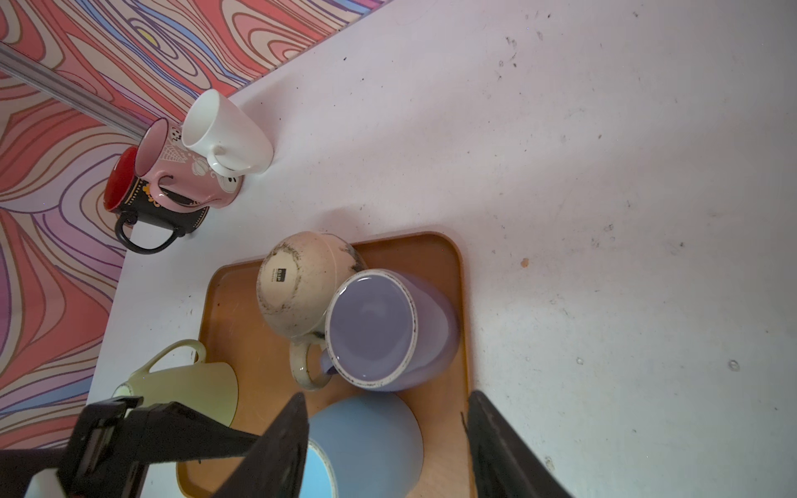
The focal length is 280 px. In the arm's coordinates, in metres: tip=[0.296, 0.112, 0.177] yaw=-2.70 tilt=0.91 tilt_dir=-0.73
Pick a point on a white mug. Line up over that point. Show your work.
White mug: pixel (222, 135)
Where the gripper would land: (474, 379)
Gap right in the picture ≈ -0.280 m
Gap up in the picture ≈ 0.271 m
Picture right, in the arm's axes = (cos(yaw), sin(yaw)) = (cos(-2.70), sin(-2.70)) = (-0.904, -0.427)
Picture up, in the arm's axes = (-sin(yaw), cos(yaw)) = (0.427, -0.904)
Move = gap right × picture right + gap up × picture up = -0.280 × (-0.904, -0.427) + 0.271 × (0.427, -0.904) = (0.369, -0.125) m
New position = tip + move = (0.296, 0.112) + (0.369, -0.125) = (0.665, -0.013) m
Distance to move = √(0.369² + (-0.125)²) = 0.390 m
Lined up before the move (within 0.02 m)? 0.390 ≥ 0.02, so no
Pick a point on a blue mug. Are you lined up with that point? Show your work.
Blue mug: pixel (363, 460)
Where the gripper would land: (474, 379)
Gap right in the picture ≈ -0.065 m
Gap up in the picture ≈ -0.046 m
Picture right, in the arm's axes = (cos(yaw), sin(yaw)) = (cos(-2.70), sin(-2.70)) = (-0.904, -0.427)
Picture up, in the arm's axes = (-sin(yaw), cos(yaw)) = (0.427, -0.904)
Move = gap right × picture right + gap up × picture up = -0.065 × (-0.904, -0.427) + (-0.046) × (0.427, -0.904) = (0.039, 0.069) m
New position = tip + move = (0.296, 0.112) + (0.039, 0.069) = (0.335, 0.181) m
Distance to move = √(0.039² + 0.069²) = 0.079 m
Lined up (within 0.02 m)? 0.079 ≥ 0.02, so no
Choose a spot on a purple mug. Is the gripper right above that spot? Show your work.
Purple mug: pixel (391, 341)
Where the gripper would land: (474, 379)
Gap right in the picture ≈ -0.038 m
Gap up in the picture ≈ 0.025 m
Picture right, in the arm's axes = (cos(yaw), sin(yaw)) = (cos(-2.70), sin(-2.70)) = (-0.904, -0.427)
Picture up, in the arm's axes = (-sin(yaw), cos(yaw)) = (0.427, -0.904)
Move = gap right × picture right + gap up × picture up = -0.038 × (-0.904, -0.427) + 0.025 × (0.427, -0.904) = (0.045, -0.006) m
New position = tip + move = (0.296, 0.112) + (0.045, -0.006) = (0.341, 0.106) m
Distance to move = √(0.045² + (-0.006)²) = 0.045 m
Lined up (within 0.02 m)? 0.045 ≥ 0.02, so no
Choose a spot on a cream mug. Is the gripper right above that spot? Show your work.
Cream mug: pixel (200, 384)
Where the gripper would land: (474, 379)
Gap right in the picture ≈ -0.310 m
Gap up in the picture ≈ -0.014 m
Picture right, in the arm's axes = (cos(yaw), sin(yaw)) = (cos(-2.70), sin(-2.70)) = (-0.904, -0.427)
Picture up, in the arm's axes = (-sin(yaw), cos(yaw)) = (0.427, -0.904)
Move = gap right × picture right + gap up × picture up = -0.310 × (-0.904, -0.427) + (-0.014) × (0.427, -0.904) = (0.274, 0.145) m
New position = tip + move = (0.296, 0.112) + (0.274, 0.145) = (0.570, 0.257) m
Distance to move = √(0.274² + 0.145²) = 0.310 m
Lined up (within 0.02 m)? 0.310 ≥ 0.02, so no
